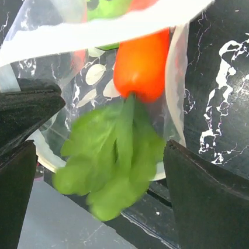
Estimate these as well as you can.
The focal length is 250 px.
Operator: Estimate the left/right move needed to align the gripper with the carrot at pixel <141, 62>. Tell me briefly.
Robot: Close to 33 mm to the right.
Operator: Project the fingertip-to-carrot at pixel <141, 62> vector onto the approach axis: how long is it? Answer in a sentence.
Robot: That'd be 77 mm.
